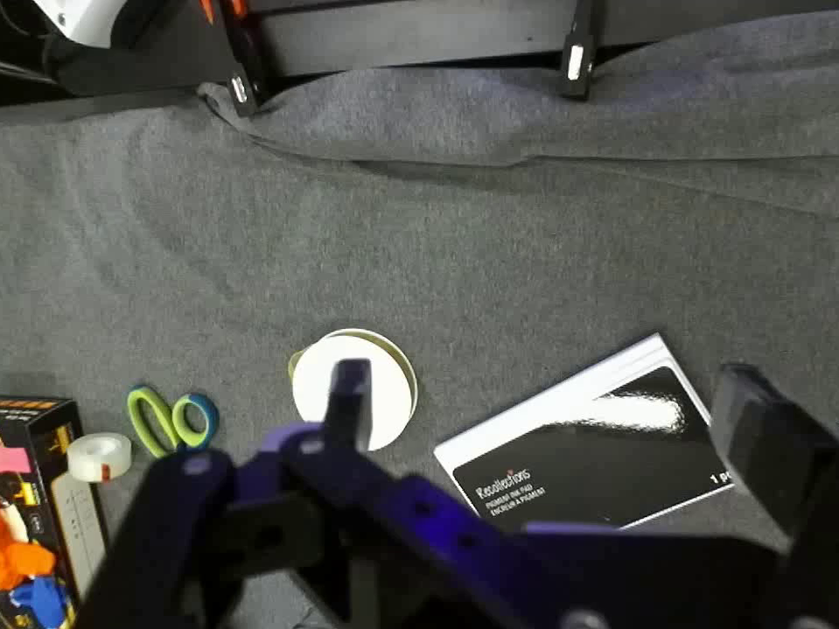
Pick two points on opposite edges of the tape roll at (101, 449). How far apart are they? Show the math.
Actual span ≈ 4.4 cm
Edges: (99, 433), (99, 481)
Span in the image = 481 − 433 = 48 px
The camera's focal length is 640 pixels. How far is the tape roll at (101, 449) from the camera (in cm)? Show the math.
Distance = focal length × actual span / span in the image = 640 × 4.4 / 48 = 58.7 cm
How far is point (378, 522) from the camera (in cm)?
8.8
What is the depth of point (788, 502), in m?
0.130
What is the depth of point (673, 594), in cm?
8.4
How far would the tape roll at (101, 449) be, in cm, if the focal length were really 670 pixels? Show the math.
Distance = focal length × actual span / span in the image = 670 × 4.4 / 48 = 61.4 cm
